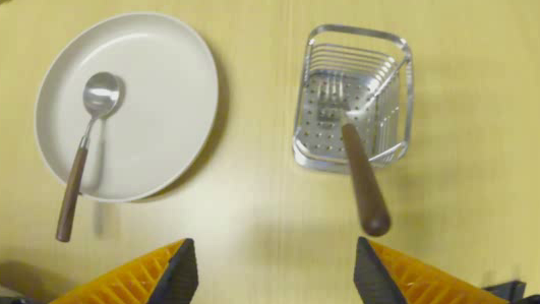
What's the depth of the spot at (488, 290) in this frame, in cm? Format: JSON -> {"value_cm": 25.2}
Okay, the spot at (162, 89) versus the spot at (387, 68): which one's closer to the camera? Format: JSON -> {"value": "spot at (387, 68)"}
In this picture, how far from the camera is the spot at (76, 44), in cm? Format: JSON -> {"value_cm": 30.4}
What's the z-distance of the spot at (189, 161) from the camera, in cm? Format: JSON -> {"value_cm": 26.9}
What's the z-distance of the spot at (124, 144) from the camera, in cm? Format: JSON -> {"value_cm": 30.3}
